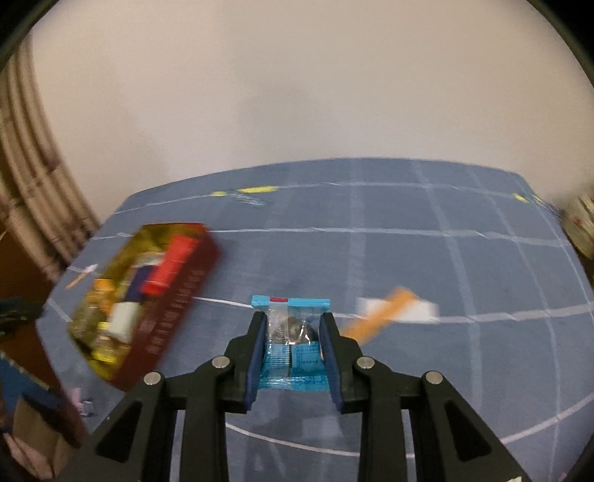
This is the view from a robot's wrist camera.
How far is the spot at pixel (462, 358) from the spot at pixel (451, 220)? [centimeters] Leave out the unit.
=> 20.1
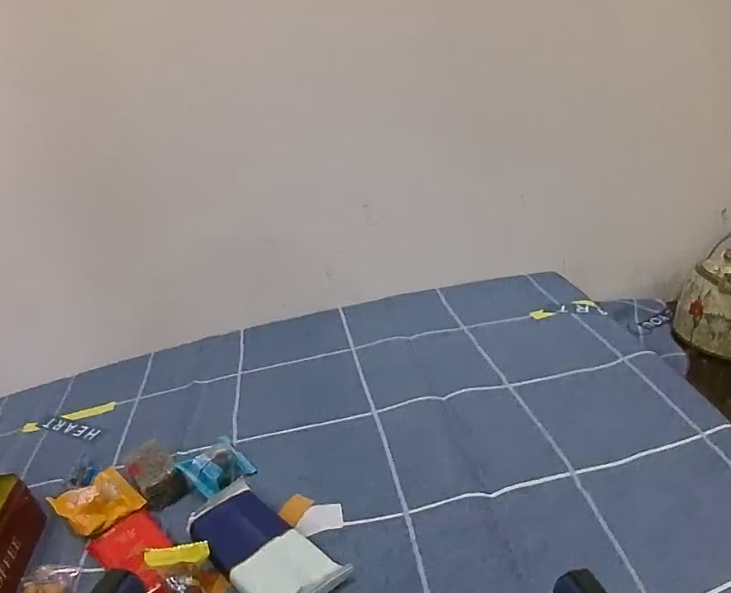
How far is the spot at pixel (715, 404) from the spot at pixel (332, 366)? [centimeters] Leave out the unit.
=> 43.6
